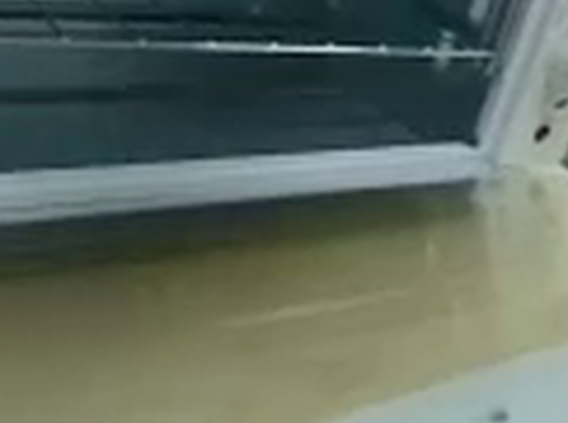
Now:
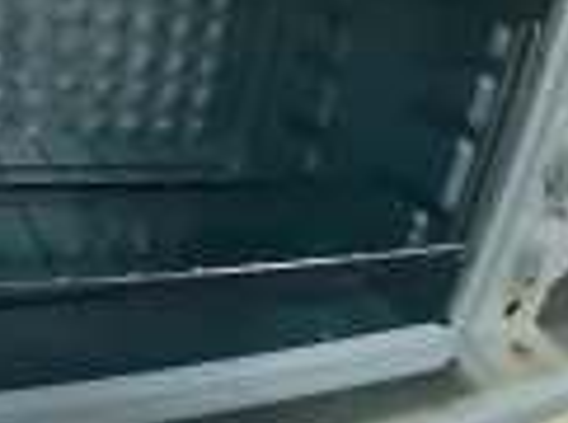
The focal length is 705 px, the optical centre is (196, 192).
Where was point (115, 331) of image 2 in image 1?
[126, 114]
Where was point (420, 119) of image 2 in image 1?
out of view
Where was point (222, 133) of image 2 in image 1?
out of view
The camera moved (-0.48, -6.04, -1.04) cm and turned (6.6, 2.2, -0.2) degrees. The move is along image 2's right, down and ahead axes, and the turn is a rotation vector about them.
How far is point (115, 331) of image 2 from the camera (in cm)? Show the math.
In image 1: (126, 114)
Lens distortion: small
Without the rotation = (126, 114) rotated by (-6.6, -2.2, 0.2) degrees = (99, 195)
Shift in y = 195 - 331 = -136 px
Pixels from centre = 195 - 192 = 3 px
Depth = (focal length · move down - pixels from centre · move ahead) / shift = (705 · (-6.04) - 3 · (-1.04)) / (-136) = (-4258.2 - (-3.12)) / (-136) = -4255.08 / (-136) = 31.3 cm
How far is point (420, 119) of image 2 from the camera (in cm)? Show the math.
In image 1: out of view, so can't triangulate
Depth by eye ≈ 42.9 cm
